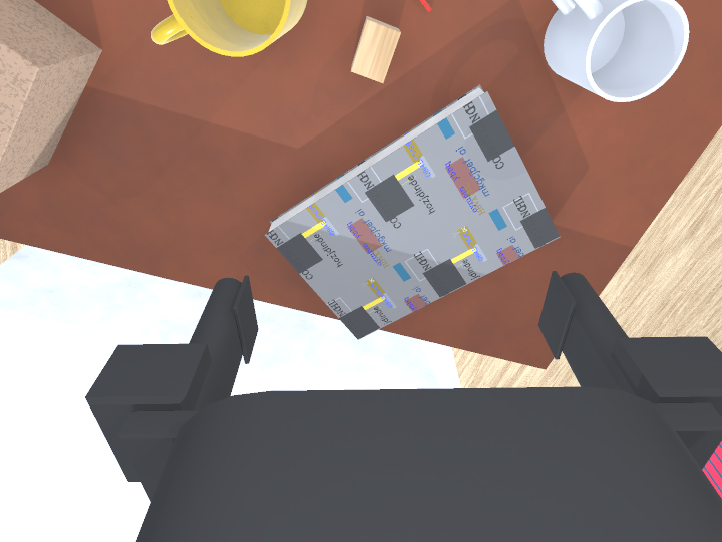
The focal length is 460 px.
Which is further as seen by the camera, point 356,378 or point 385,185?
point 356,378

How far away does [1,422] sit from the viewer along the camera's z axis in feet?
1.803

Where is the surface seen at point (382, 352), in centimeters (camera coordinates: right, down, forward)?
(4.0, 15.3, 85.8)

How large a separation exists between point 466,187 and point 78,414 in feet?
1.807

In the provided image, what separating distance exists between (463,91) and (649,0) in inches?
5.64

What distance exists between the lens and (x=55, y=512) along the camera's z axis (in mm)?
490

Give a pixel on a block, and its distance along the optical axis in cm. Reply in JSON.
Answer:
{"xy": [375, 49], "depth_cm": 35.8}

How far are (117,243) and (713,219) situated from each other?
5.481 ft

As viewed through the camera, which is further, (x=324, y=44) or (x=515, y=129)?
(x=515, y=129)

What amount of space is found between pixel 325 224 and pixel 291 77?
133 mm

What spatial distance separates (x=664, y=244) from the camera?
58.73 inches

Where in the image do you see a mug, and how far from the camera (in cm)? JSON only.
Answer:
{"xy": [230, 23], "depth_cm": 36.2}

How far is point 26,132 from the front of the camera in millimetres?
357

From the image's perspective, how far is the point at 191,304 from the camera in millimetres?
811

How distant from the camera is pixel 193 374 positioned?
0.292ft

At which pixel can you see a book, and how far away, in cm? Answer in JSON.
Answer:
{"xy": [416, 218], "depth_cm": 44.0}

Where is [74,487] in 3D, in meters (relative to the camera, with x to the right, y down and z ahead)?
(-0.321, 0.242, 0.515)

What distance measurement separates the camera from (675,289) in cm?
158.8

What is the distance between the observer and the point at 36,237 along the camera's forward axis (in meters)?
0.486

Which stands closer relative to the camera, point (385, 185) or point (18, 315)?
point (385, 185)
